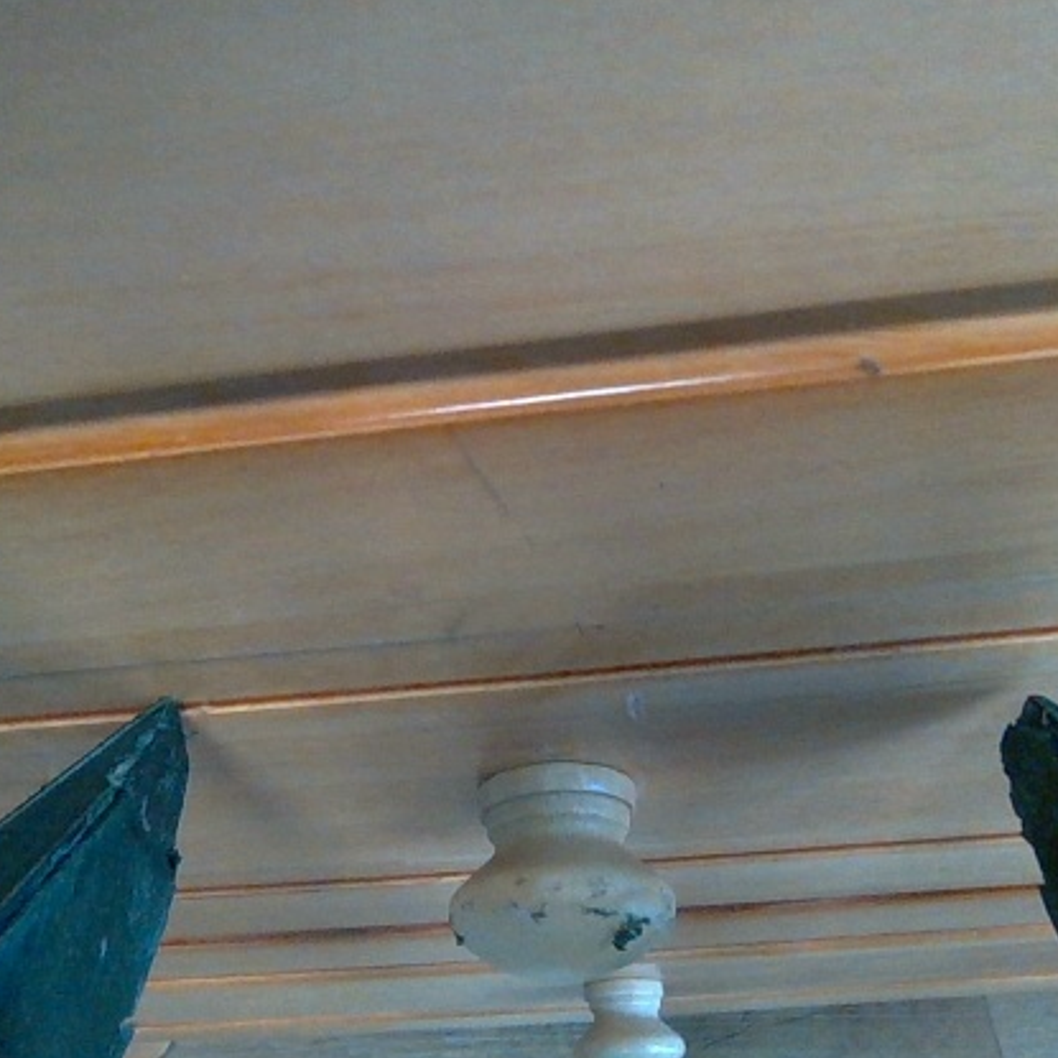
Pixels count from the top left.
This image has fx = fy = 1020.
Does the width of the knob exceed 0.041 m?
A. Yes
B. No
=> B
Tell me how far into the scene the knob sits, measured from the camera.
A. 0.18 m
B. 0.31 m
C. 0.10 m
D. 0.53 m
=> C
